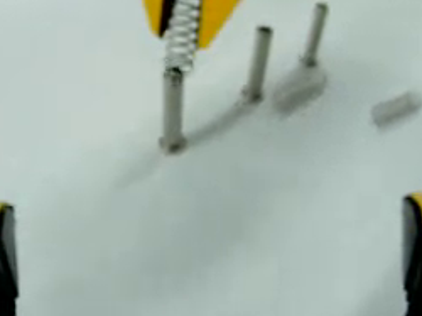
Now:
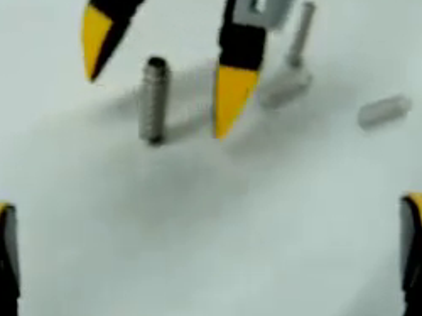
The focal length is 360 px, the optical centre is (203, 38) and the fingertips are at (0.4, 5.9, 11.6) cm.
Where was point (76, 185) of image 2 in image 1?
[92, 193]
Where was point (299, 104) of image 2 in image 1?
[313, 104]
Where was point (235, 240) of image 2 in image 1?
[249, 242]
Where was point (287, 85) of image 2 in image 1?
[302, 86]
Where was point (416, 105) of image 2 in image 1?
out of view
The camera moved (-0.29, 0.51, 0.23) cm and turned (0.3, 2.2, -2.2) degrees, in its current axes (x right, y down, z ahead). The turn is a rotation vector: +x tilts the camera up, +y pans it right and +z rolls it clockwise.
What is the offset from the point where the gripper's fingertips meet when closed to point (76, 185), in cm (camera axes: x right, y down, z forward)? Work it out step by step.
Same point in image 1: (92, 193)
Lens distortion: too large to triangulate
Depth: about 17.6 cm
Right of the camera: about -6.9 cm
Down from the camera: about 8.0 cm
Offset = (right, down, depth) - fingertips = (-6.9, 8.0, 17.6) - (0.4, 5.9, 11.6) = (-7.3, 2.1, 6.0) cm
If I closed now, would that point be between the fingertips? no
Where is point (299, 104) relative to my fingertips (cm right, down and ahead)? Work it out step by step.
Same point in image 1: (313, 104)
Lens distortion: small
With the camera's turn undone = (313, 104) rotated by (-0.3, -2.2, 2.2) degrees = (296, 109)
Disparity in y = 109 - 104 = 5 px, too small to triangulate
Depth: about 26.4 cm
Right of the camera: about 7.3 cm
Down from the camera: about 5.0 cm
Offset = (right, down, depth) - fingertips = (7.3, 5.0, 26.4) - (0.4, 5.9, 11.6) = (6.9, -0.9, 14.8) cm
If I closed now, would that point be between the fingertips? no
